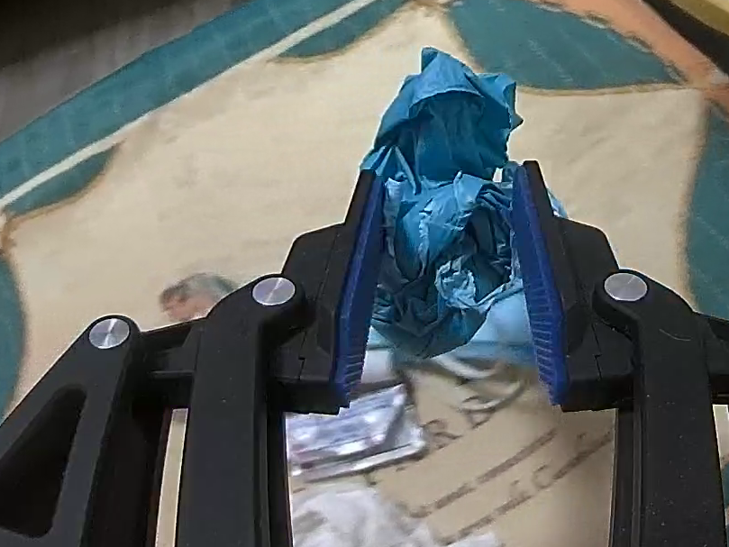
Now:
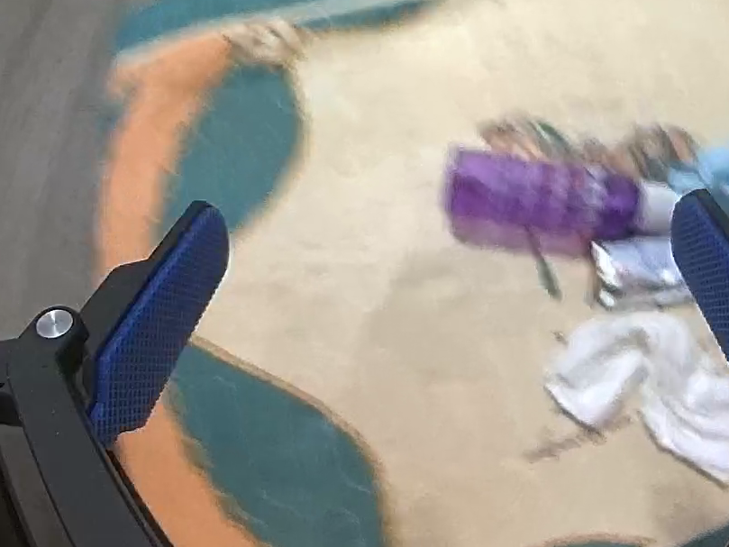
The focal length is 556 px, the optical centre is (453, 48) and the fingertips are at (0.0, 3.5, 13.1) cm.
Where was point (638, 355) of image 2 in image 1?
[330, 533]
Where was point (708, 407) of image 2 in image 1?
out of view
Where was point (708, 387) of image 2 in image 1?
out of view
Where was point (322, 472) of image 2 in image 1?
out of view
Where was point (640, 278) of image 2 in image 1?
[319, 451]
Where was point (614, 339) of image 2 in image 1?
[296, 519]
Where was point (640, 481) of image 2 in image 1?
out of view
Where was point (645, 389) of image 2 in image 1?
out of view
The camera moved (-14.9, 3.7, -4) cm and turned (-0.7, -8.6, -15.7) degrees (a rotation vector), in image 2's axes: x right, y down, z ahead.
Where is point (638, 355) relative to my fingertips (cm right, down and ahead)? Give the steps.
Match in image 1: (330, 533)
Lens distortion: too large to triangulate
Depth ≈ 20.0 cm
Right of the camera ≈ 7.9 cm
Down from the camera ≈ 13.0 cm
From the fingertips = (right, down, depth) - fingertips = (7.9, 13.0, 20.0) - (0.0, 3.5, 13.1) = (7.9, 9.5, 6.9) cm
If I closed now, would that point be between the fingertips? no
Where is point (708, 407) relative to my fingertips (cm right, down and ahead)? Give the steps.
Match in image 1: out of view, so can't triangulate
Depth ≈ 18.2 cm
Right of the camera ≈ 10.9 cm
Down from the camera ≈ 15.3 cm
From the fingertips = (right, down, depth) - fingertips = (10.9, 15.3, 18.2) - (0.0, 3.5, 13.1) = (10.9, 11.8, 5.1) cm
If I closed now, would that point be between the fingertips? no
